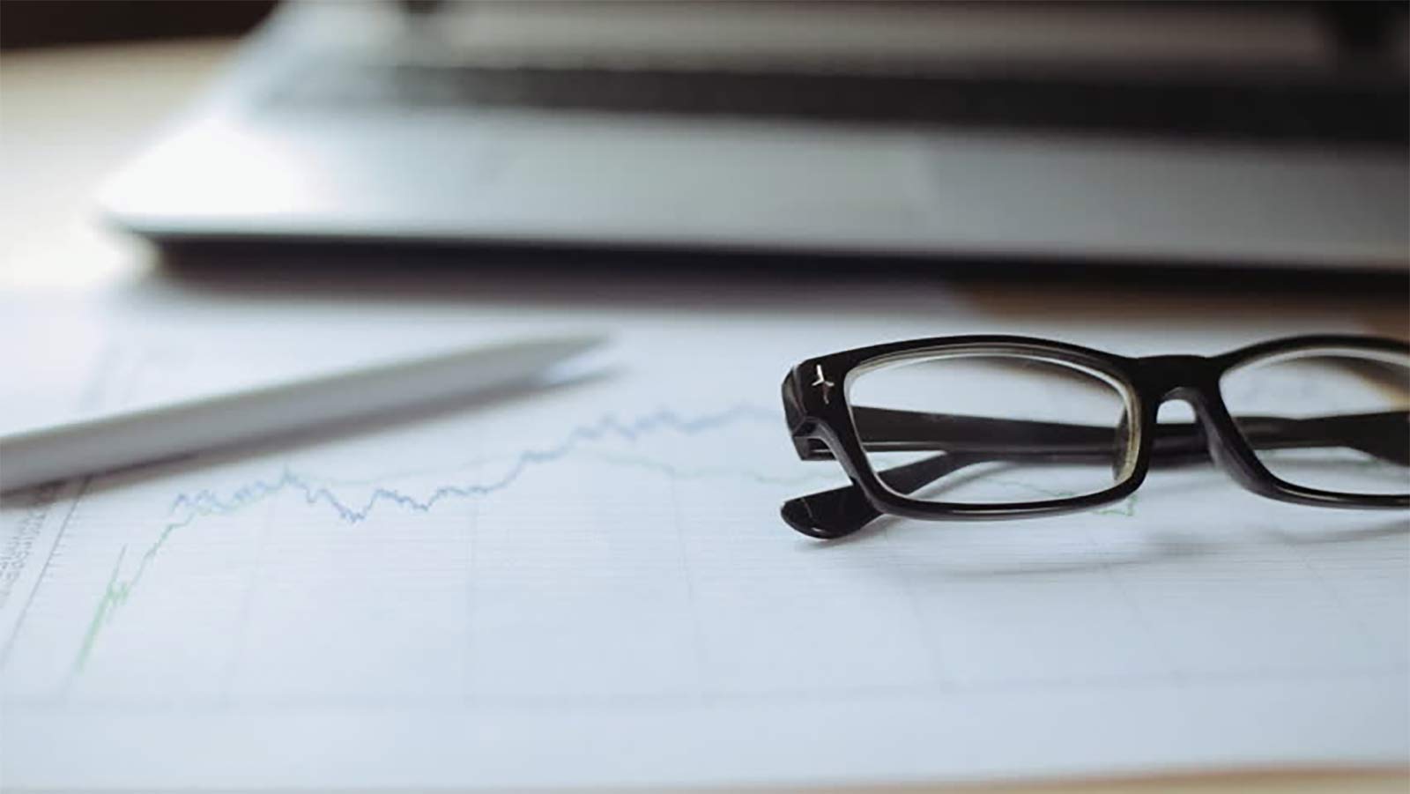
Query: How much does the eyeglass lens near <991, 427> measure along its longest side? [inches] Return JSON.
Result: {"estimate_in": 1.9}
Query: How far away does the eyeglass lens near <991, 427> sit from the point where this was shot? [inches] Return JSON.
Result: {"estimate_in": 14.1}
